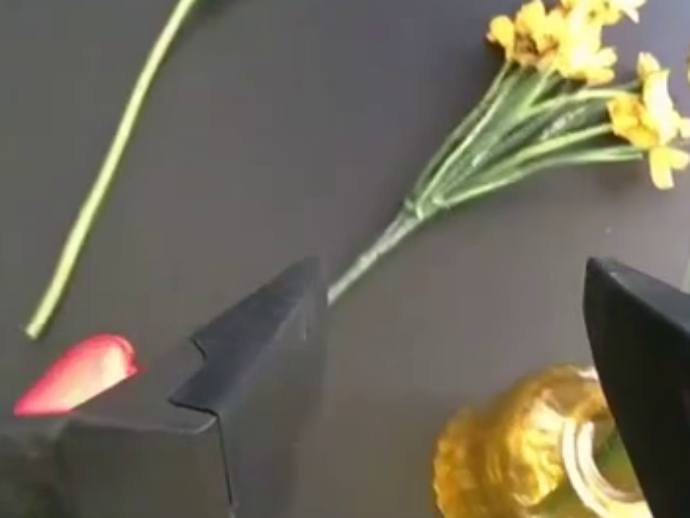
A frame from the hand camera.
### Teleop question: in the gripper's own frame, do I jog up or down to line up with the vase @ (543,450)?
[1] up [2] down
2

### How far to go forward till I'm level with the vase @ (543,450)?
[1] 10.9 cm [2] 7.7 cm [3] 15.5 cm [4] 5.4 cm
4

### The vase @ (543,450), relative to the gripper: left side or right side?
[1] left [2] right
2

